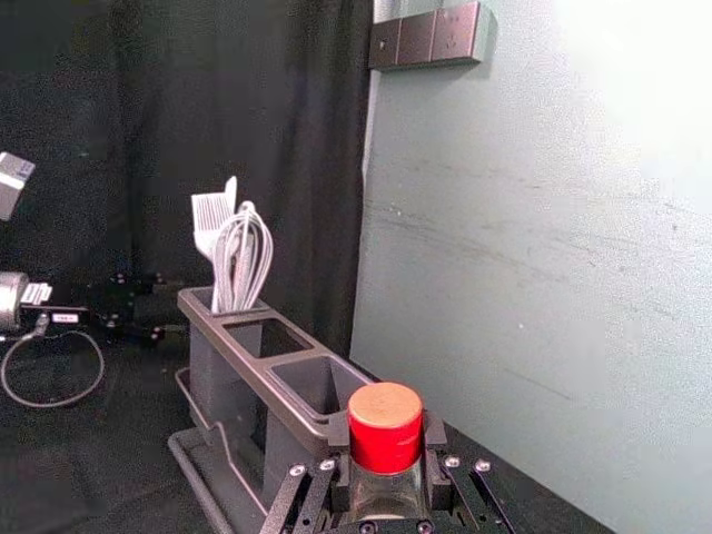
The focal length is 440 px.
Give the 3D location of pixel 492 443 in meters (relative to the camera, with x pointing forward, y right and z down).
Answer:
(0.816, 0.256, 0.328)

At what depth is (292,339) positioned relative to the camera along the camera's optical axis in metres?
0.321

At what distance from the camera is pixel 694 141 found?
1.804 feet

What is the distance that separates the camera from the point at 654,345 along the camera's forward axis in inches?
23.74

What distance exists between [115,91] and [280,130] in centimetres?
31.4

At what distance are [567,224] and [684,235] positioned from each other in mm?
151

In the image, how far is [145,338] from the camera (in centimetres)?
43.8

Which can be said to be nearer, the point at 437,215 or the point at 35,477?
the point at 35,477

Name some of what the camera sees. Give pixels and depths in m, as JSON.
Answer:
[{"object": "bottle", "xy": [386, 427], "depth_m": 0.136}]

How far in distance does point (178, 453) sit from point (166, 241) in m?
0.600

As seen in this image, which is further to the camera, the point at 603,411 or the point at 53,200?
the point at 53,200

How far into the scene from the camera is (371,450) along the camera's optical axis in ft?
0.458

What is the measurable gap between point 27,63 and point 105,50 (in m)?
0.114

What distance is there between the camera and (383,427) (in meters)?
0.136

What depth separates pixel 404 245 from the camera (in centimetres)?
93.9

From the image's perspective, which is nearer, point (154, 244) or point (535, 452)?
point (535, 452)

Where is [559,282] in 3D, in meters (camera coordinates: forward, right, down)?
(0.696, 0.325, 0.022)

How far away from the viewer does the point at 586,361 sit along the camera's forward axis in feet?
2.212
